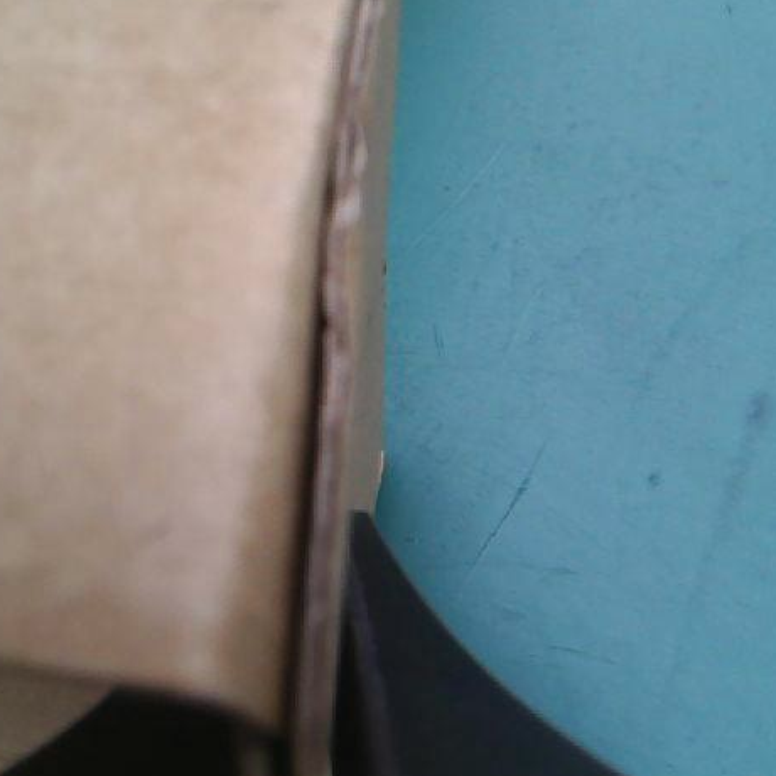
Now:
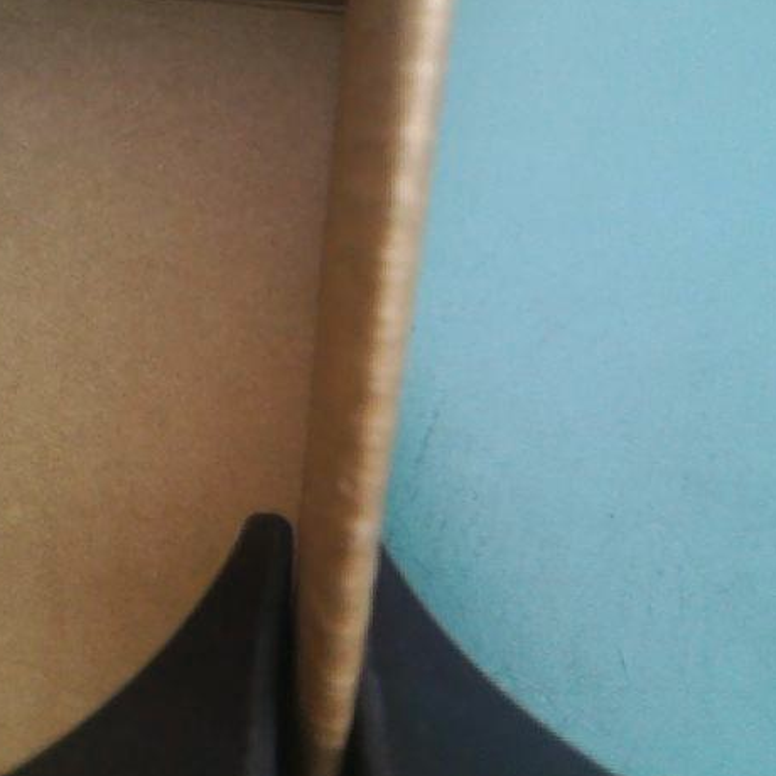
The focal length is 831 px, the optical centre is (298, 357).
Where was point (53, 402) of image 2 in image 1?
out of view
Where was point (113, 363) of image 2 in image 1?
out of view
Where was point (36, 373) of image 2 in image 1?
out of view
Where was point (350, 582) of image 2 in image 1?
moved
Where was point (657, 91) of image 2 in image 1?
out of view
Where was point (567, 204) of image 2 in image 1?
out of view
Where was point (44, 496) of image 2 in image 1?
out of view
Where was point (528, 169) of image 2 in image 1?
out of view
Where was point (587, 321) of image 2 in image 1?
out of view
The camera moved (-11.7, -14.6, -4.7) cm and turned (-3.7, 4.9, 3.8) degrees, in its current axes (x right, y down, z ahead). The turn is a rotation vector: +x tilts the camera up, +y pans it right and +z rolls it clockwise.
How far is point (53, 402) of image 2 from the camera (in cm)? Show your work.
In image 1: out of view, so can't triangulate
Estimated depth ≈ 16.2 cm
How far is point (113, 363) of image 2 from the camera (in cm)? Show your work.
In image 1: out of view, so can't triangulate
Estimated depth ≈ 16.0 cm
